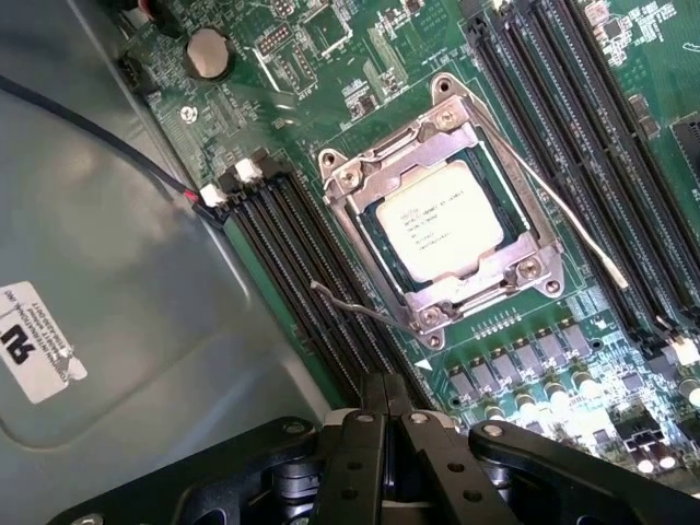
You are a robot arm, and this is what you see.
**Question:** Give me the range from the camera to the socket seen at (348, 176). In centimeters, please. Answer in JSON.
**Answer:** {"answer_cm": 18.4}

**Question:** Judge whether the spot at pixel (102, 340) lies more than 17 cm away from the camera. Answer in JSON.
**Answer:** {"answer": false}

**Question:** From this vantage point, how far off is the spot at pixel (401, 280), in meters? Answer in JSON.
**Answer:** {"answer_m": 0.191}

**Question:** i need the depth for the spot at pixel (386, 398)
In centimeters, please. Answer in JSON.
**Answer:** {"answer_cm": 12.7}

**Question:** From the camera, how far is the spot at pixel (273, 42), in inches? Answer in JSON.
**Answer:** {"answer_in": 7.2}

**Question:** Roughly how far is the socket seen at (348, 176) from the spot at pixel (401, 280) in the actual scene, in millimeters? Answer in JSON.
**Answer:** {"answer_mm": 51}

